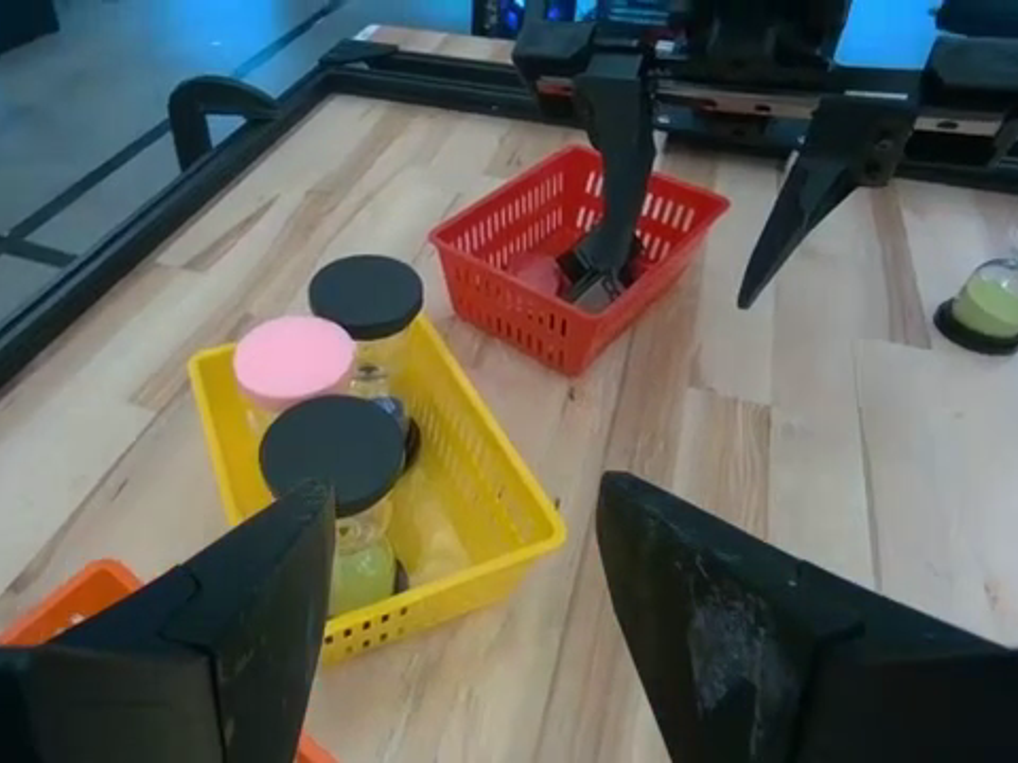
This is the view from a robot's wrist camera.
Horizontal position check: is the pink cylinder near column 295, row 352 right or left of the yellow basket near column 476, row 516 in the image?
Left.
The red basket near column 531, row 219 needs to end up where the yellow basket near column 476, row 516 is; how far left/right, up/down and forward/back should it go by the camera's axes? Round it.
5 cm to the left, 17 cm down, 14 cm back.
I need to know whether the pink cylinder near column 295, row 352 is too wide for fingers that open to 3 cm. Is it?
Yep.
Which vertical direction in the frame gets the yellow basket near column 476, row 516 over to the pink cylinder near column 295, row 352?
Up.
